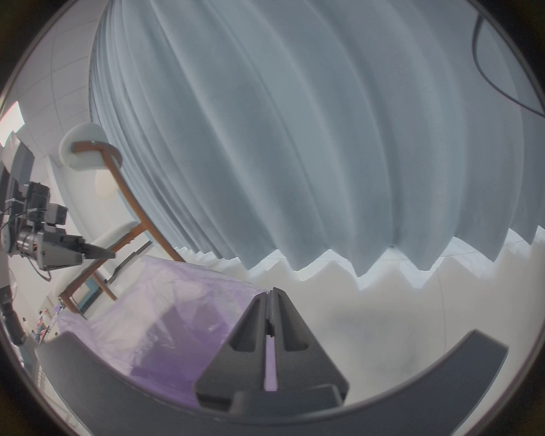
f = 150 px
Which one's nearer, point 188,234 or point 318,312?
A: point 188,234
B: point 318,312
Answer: B
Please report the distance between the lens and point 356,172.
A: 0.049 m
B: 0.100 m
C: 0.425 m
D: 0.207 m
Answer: D
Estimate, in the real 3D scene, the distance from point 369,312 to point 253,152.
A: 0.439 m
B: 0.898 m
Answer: A
